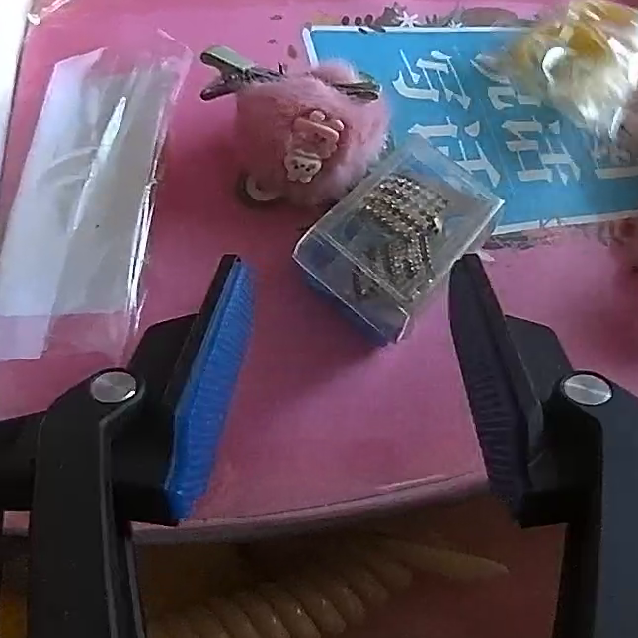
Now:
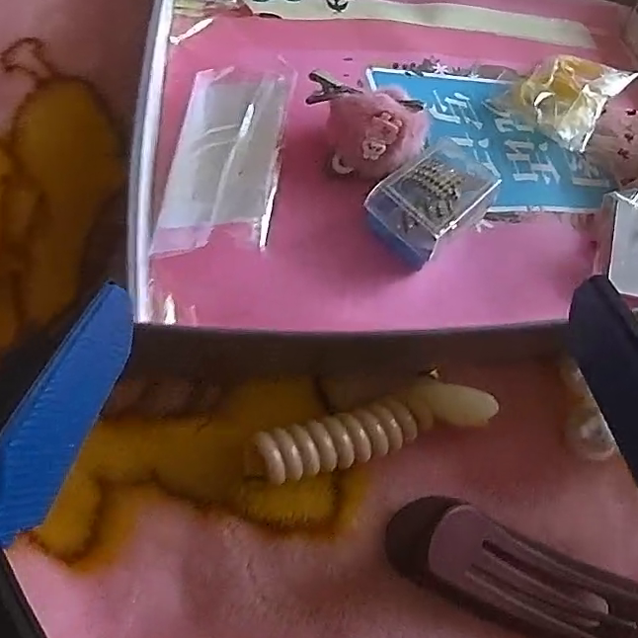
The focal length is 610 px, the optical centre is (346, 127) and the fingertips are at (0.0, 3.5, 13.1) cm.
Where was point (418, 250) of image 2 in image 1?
[379, 326]
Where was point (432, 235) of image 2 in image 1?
[398, 306]
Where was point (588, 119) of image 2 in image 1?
[618, 86]
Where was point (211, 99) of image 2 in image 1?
[74, 102]
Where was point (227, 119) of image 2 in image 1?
[84, 139]
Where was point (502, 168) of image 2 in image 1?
[501, 166]
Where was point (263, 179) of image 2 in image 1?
[125, 236]
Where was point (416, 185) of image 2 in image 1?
[372, 222]
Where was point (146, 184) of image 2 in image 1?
out of view
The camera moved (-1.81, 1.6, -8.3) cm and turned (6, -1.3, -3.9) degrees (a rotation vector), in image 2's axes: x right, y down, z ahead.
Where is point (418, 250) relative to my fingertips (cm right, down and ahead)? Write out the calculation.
Same point in image 1: (379, 326)
Lens distortion: small
Without the rotation = (379, 326) rotated by (-6, 1.3, 3.9) degrees = (378, 402)
Shift in y = 402 - 250 = 152 px
Pixels from centre = 402 - 127 = 275 px
Depth = (focal length * move down - pixels from centre * move ahead) / shift = (610 * 1.6 - 275 * (-8.3)) / 152 = (976 - (-2282.5)) / 152 = 3258.5 / 152 = 21.4 cm
Right of the camera = (x - centre x) * depth / focal length = (418 - 346) * 21.4 / 610 = 2.5 cm
Down from the camera = (y - centre y) * depth / focal length = (250 - 127) * 21.4 / 610 = 4.3 cm
From the fingertips = (right, down, depth) - fingertips = (2.5, 4.3, 21.4) - (0.0, 3.5, 13.1) = (2.5, 0.8, 8.3) cm
Would closing now pinch that exact spot? no
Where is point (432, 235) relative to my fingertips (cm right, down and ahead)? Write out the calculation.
Same point in image 1: (398, 306)
Lens distortion: small
Without the rotation = (398, 306) rotated by (-6, 1.3, 3.9) degrees = (399, 382)
Shift in y = 382 - 235 = 147 px
Pixels from centre = 382 - 127 = 255 px
Depth = (focal length * move down - pixels from centre * move ahead) / shift = (610 * 1.6 - 255 * (-8.3)) / 147 = (976 - (-2116.5)) / 147 = 3092.5 / 147 = 21.0 cm
Right of the camera = (x - centre x) * depth / focal length = (432 - 346) * 21.0 / 610 = 3.0 cm
Down from the camera = (y - centre y) * depth / focal length = (235 - 127) * 21.0 / 610 = 3.7 cm
From the fingertips = (right, down, depth) - fingertips = (3.0, 3.7, 21.0) - (0.0, 3.5, 13.1) = (3.0, 0.2, 7.9) cm
Would closing now pinch that exact spot? no
